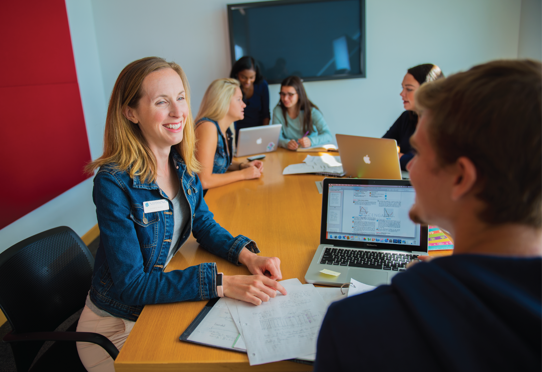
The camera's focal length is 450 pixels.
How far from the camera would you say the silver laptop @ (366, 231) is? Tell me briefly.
Maybe 1.37 m.
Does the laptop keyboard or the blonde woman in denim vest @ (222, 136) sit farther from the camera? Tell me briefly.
The blonde woman in denim vest is more distant.
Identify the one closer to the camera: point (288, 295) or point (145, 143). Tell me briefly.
Closer: point (288, 295)
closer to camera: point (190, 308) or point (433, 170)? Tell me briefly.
It looks like point (433, 170) is nearer.
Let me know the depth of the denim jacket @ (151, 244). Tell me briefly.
About 1.33 m.
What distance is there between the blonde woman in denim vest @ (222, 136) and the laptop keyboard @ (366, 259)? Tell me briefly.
I get 1.38 m.
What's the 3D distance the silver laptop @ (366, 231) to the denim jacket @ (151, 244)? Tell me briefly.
0.65 m
